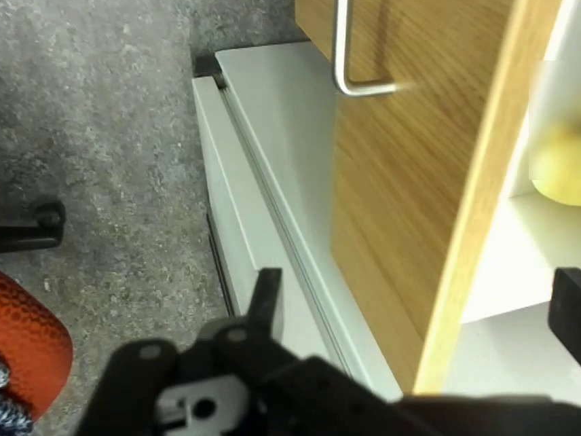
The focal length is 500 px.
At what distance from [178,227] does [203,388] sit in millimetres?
1098

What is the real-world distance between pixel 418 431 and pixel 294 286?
38.3 centimetres

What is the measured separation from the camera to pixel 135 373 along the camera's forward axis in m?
0.102

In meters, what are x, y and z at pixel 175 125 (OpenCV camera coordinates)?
(-0.237, -0.191, 1.047)

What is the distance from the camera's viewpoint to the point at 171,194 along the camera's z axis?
44.46 inches

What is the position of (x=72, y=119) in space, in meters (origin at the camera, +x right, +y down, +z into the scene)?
(-0.421, -0.190, 0.989)

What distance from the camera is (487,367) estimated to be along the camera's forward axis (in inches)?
14.64

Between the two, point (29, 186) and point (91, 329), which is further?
point (91, 329)

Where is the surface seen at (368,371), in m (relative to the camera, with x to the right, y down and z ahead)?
(0.059, 0.116, 0.373)

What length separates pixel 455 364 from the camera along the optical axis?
38.1 cm

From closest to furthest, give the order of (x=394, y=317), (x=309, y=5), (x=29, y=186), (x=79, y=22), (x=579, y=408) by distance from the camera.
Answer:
(x=579, y=408) → (x=394, y=317) → (x=309, y=5) → (x=79, y=22) → (x=29, y=186)

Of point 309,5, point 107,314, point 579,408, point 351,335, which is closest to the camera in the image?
point 579,408

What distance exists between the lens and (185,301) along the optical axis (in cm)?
132.4

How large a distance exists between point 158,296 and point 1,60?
25.08 inches

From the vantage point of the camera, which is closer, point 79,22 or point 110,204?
point 79,22

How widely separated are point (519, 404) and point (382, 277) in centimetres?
27.8

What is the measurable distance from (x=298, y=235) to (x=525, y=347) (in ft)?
0.752

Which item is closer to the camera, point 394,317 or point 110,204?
point 394,317

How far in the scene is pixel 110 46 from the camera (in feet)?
3.067

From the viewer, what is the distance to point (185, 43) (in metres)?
0.965

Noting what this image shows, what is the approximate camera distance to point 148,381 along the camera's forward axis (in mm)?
100

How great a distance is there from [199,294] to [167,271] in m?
0.116

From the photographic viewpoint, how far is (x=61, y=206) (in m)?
1.079
